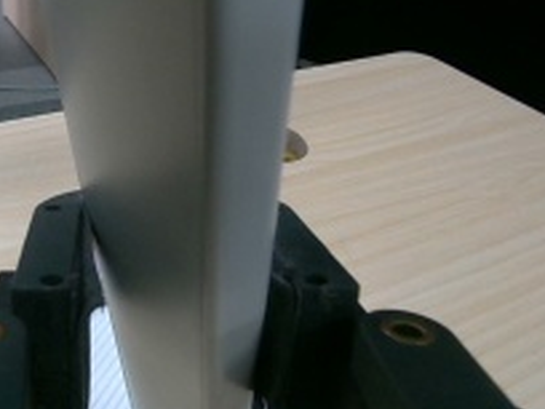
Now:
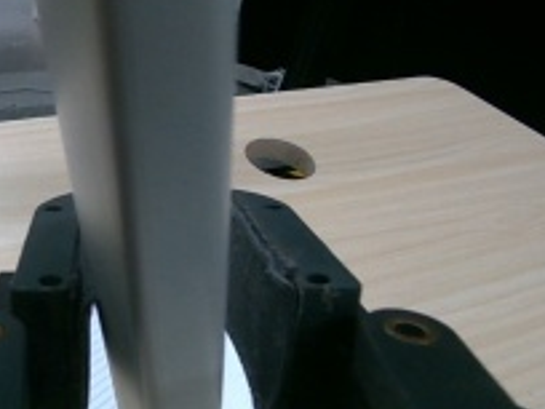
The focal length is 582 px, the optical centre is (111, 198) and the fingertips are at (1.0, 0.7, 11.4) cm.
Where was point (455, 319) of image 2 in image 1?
[454, 288]
